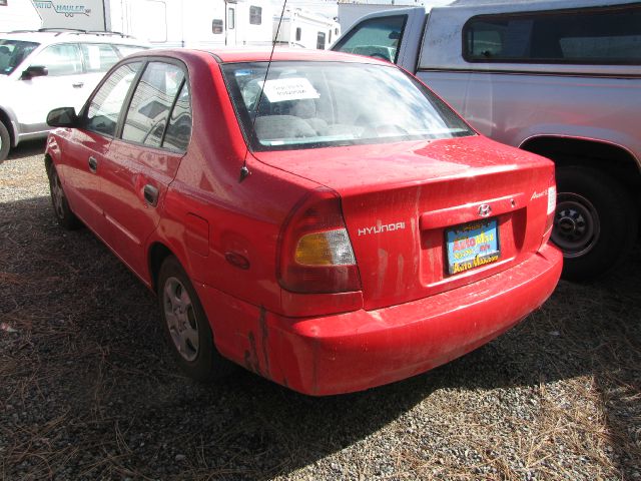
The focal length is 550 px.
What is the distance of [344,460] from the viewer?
2.29 metres

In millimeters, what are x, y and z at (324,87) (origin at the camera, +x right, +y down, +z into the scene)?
(18, -780, 2795)

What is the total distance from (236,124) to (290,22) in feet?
53.2

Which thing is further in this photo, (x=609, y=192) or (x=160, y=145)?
(x=609, y=192)

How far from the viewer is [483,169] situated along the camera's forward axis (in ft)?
7.50

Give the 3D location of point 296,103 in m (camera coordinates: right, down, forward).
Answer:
(-0.11, -0.66, 2.64)

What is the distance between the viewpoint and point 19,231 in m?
4.77

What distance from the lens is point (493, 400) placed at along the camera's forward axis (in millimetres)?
2695

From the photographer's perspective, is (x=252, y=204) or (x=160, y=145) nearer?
(x=252, y=204)

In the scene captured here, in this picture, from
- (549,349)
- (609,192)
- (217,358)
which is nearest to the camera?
(217,358)

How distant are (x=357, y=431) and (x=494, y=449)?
0.60 metres

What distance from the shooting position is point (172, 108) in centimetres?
280

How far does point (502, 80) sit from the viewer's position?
14.0ft

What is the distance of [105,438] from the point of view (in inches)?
93.0

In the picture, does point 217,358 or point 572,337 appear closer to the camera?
point 217,358

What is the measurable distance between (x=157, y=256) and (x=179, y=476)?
3.81 ft

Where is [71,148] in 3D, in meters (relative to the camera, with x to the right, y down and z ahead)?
(-1.83, -0.67, 4.02)

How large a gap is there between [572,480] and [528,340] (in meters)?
1.10

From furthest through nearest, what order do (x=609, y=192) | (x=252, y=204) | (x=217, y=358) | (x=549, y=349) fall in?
(x=609, y=192), (x=549, y=349), (x=217, y=358), (x=252, y=204)

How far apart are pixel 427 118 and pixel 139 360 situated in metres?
2.02

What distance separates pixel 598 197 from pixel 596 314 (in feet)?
2.68

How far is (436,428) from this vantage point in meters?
2.49

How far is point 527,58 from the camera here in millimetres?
4203
